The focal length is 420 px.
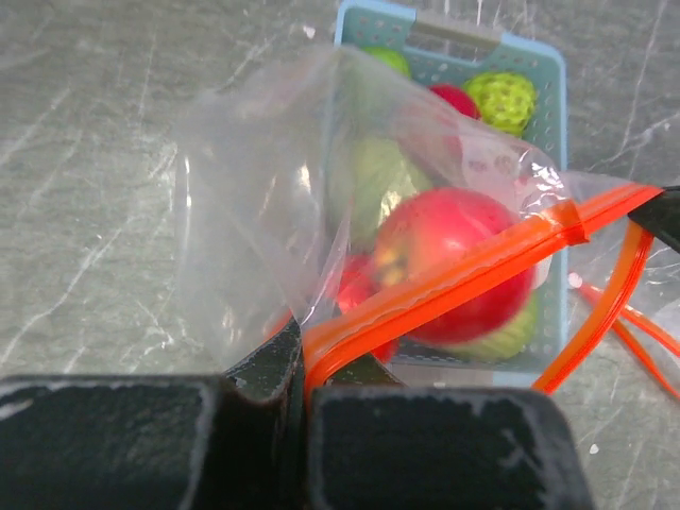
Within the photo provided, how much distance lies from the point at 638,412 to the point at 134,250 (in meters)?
0.515

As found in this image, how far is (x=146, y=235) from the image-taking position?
1.141 ft

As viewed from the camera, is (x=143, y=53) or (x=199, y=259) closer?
(x=199, y=259)

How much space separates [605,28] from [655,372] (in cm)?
40.4

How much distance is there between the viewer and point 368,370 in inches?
3.48

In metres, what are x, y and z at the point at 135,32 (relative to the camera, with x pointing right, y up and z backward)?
(-0.184, 0.203, -0.371)

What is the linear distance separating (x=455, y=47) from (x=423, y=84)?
0.076 meters

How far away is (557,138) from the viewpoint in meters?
0.359

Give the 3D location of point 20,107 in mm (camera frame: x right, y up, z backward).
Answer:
(-264, 124, -341)

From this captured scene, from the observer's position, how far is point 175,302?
346 millimetres

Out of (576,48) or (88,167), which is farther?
(576,48)

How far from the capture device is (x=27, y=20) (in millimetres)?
352

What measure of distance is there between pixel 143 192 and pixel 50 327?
129mm

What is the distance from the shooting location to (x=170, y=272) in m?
0.348

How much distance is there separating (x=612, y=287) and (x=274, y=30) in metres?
0.367

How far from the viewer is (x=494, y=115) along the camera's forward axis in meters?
0.358

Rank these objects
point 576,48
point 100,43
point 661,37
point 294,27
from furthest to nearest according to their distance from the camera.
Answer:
point 661,37
point 576,48
point 294,27
point 100,43

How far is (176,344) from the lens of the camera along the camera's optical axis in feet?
1.118

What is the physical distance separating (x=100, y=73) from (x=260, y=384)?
1.279 feet

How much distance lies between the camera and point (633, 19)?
510 millimetres

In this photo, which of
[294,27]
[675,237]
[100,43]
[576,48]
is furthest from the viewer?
[576,48]

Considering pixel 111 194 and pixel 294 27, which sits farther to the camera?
pixel 294 27

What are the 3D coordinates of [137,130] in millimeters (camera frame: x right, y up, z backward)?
(-175, 111, -359)
